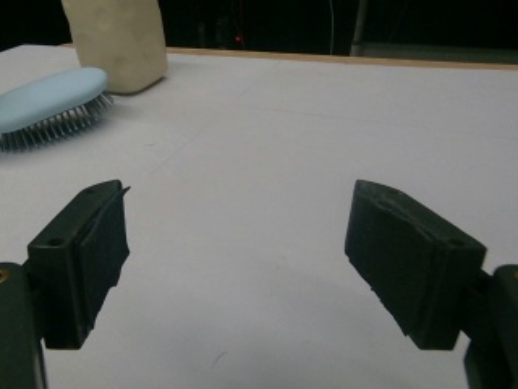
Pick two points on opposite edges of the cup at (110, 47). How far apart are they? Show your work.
Real size: about 9.7 cm
Opposite edges: (75, 47), (165, 47)
Size in the image = 165 - 75 = 90 px
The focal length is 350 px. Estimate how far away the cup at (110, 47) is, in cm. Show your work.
Depth = focal length * real size / size in the image = 350 * 9.7 / 90 = 37.7 cm
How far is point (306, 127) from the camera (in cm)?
29.1
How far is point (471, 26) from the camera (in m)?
1.331
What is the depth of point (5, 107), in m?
0.286
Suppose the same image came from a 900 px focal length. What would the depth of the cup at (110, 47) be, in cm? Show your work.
Depth = focal length * real size / size in the image = 900 * 9.7 / 90 = 97.0 cm
